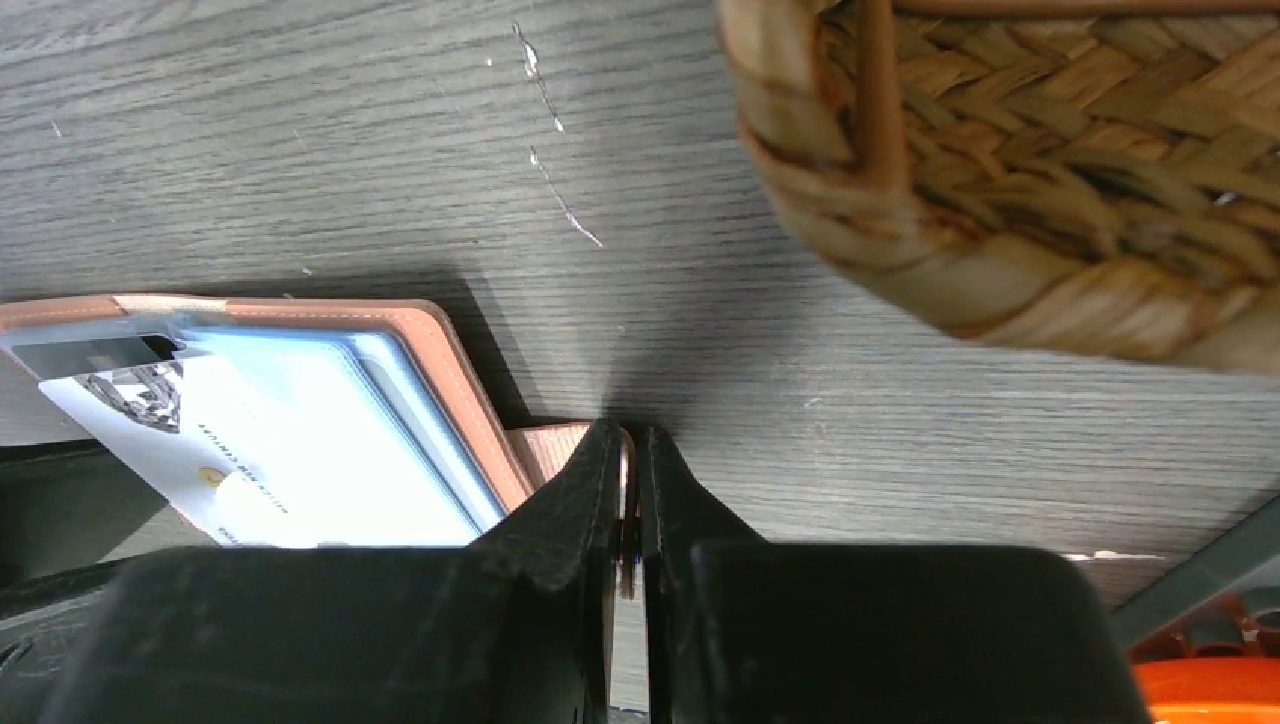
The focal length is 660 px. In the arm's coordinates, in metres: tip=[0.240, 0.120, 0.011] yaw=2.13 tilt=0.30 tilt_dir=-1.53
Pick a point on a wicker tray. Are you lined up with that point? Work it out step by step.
Wicker tray: at (1027, 166)
Going straight down, the gripper lands at: (632, 432)
Error right in the image ≈ 0.045 m
Error up in the image ≈ 0.090 m
Image right, in the arm's axes = (cos(yaw), sin(yaw)) = (cos(2.13), sin(2.13)) = (-0.531, 0.848)
Image up, in the arm's axes = (-sin(yaw), cos(yaw)) = (-0.848, -0.531)
Move = error right * image right + error up * image up = 0.045 * (-0.531, 0.848) + 0.090 * (-0.848, -0.531) = (-0.100, -0.010) m
Goal = tip + move = (0.240, 0.120) + (-0.100, -0.010) = (0.140, 0.110) m
Distance to move = sqrt((-0.100)^2 + (-0.010)^2) = 0.100 m
Lined up (within 0.02 m)? 0.100 >= 0.02, so no
